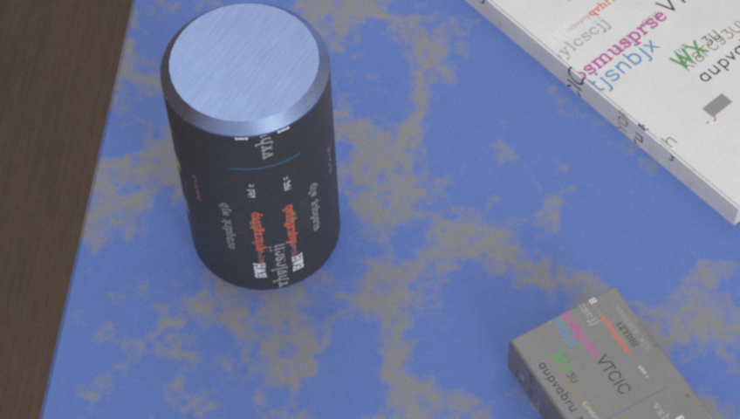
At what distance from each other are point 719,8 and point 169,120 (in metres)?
0.29

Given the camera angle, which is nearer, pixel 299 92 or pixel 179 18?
pixel 299 92

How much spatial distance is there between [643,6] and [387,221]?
0.543 feet

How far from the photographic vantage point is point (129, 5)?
188.3 cm

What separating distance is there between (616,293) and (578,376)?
4.3 centimetres

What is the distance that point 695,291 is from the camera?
73.9cm

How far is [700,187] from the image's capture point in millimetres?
761

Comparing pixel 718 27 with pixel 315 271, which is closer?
pixel 315 271

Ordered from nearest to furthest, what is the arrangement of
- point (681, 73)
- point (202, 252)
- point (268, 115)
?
point (268, 115) < point (202, 252) < point (681, 73)

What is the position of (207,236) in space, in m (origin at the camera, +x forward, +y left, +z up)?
(0.718, 0.068, -0.011)

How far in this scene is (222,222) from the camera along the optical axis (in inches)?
27.53

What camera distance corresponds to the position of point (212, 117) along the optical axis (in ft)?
2.12

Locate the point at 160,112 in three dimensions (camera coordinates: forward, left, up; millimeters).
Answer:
(799, 98, 46)

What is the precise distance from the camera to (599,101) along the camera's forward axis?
0.79 m

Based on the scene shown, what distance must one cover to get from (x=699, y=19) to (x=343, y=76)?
170 mm

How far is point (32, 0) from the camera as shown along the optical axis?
1.50 m

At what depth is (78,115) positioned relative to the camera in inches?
66.36

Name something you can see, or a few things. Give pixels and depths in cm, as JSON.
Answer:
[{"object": "can", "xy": [254, 142], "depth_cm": 64.8}]
